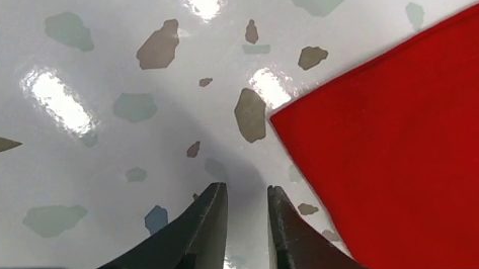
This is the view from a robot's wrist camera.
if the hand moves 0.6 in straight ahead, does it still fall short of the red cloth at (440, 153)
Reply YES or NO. YES
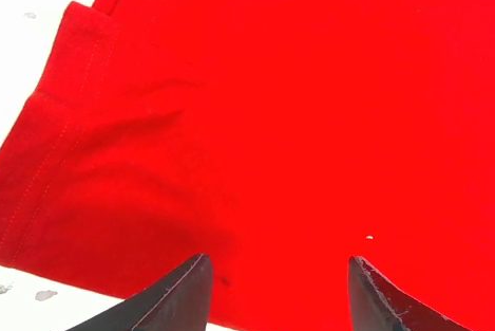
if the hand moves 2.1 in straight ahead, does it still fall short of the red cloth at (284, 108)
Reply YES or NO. YES
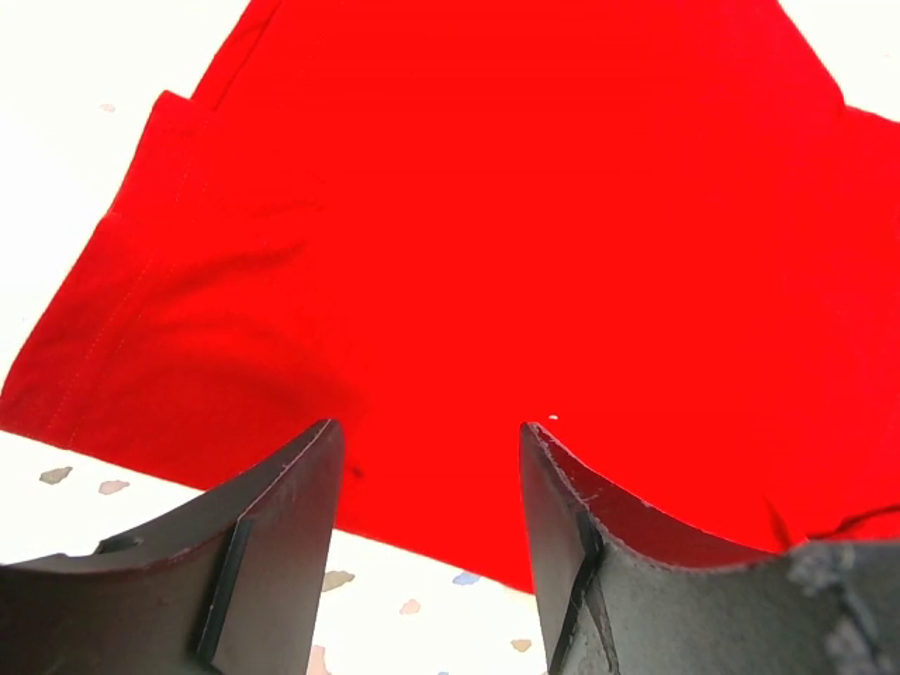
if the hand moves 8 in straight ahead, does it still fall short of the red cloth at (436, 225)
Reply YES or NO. NO
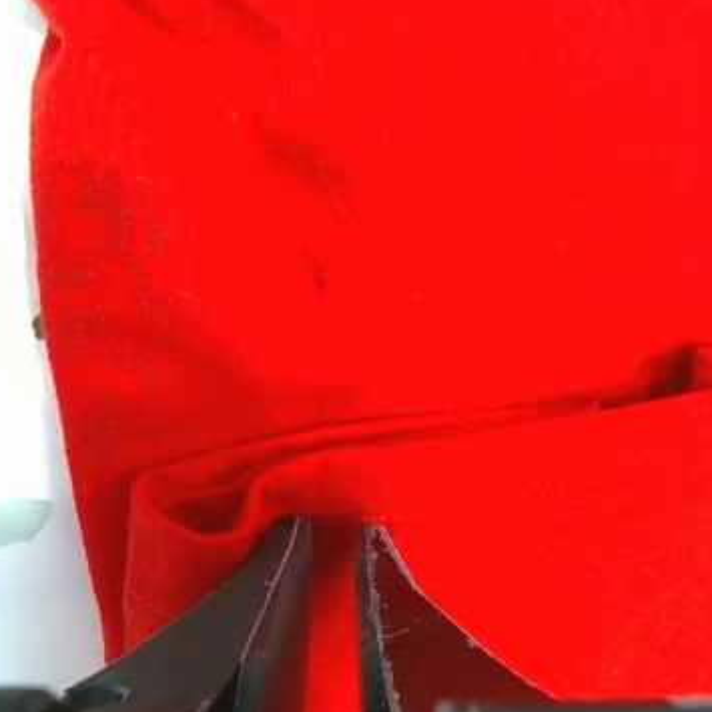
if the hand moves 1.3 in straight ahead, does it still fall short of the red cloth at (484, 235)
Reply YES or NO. YES
